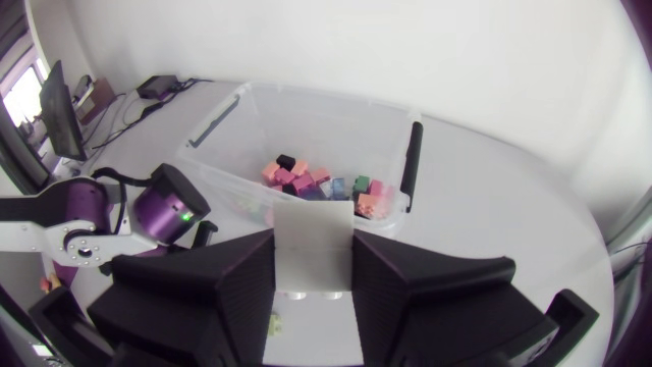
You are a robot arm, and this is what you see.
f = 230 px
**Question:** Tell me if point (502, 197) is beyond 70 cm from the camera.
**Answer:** Nope

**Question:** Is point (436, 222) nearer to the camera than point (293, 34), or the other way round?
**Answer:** It looks like point (436, 222) is nearer.

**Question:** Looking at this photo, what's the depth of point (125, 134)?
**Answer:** Close to 65.5 cm.

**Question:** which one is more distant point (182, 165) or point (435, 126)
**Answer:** point (435, 126)

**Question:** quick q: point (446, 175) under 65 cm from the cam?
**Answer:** Yep

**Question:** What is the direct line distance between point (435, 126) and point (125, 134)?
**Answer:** About 103.1 cm, straight-line.

